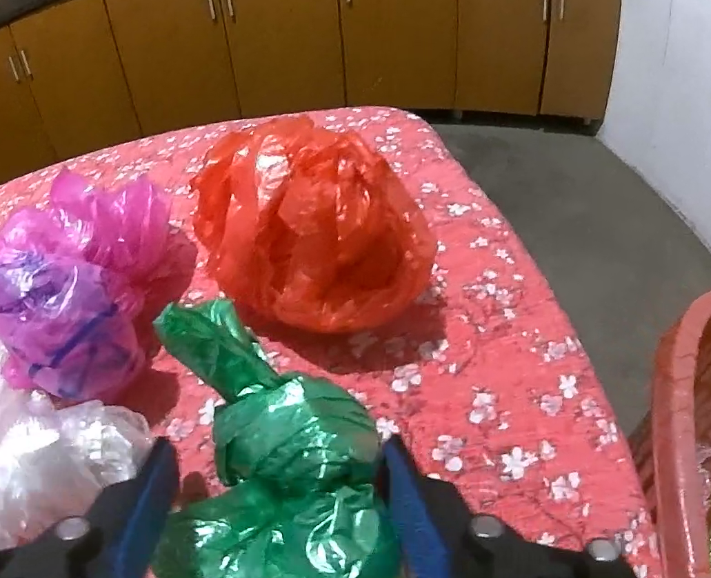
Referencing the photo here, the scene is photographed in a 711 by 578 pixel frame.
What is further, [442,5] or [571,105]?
[571,105]

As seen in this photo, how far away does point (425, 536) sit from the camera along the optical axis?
7.5cm

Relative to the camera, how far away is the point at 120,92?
1.22 m

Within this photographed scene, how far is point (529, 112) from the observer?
1535mm

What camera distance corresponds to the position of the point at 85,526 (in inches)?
2.30

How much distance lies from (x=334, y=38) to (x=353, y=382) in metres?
1.42

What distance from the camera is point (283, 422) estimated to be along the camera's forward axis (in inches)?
3.83

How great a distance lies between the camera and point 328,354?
0.506ft

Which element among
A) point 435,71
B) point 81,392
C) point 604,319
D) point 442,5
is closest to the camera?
point 81,392

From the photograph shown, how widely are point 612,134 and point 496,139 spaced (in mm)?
611

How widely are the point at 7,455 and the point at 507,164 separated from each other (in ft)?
4.89

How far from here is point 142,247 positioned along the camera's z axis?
0.15 meters

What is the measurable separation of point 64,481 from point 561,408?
6.40 inches

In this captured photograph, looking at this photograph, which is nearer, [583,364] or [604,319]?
[583,364]

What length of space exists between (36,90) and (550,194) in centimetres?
179.0

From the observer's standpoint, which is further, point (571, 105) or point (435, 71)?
point (571, 105)

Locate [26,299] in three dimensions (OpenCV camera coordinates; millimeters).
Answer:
(-96, 0, 98)

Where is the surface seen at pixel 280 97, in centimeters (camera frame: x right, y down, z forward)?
(-23.9, -68.5, 138.5)

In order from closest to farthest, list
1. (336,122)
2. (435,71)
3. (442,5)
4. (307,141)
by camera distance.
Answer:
(307,141), (336,122), (442,5), (435,71)

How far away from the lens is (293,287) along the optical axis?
0.14 m

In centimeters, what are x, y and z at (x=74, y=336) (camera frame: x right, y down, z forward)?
(-8.1, 1.2, 10.3)

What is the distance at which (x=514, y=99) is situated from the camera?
4.903ft

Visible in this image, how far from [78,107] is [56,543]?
1645 mm
